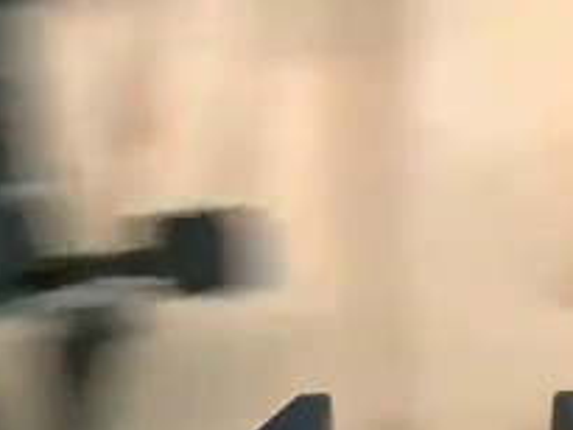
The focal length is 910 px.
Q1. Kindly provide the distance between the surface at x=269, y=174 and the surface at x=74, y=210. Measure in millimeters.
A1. 93 mm

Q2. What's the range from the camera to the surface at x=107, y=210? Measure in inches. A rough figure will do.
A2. 17 in

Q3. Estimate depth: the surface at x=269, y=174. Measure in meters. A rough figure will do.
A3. 0.45 m

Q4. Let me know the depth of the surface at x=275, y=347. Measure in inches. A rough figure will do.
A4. 15 in

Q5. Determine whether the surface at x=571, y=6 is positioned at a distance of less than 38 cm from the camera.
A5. no

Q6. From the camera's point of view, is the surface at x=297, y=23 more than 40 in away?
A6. no

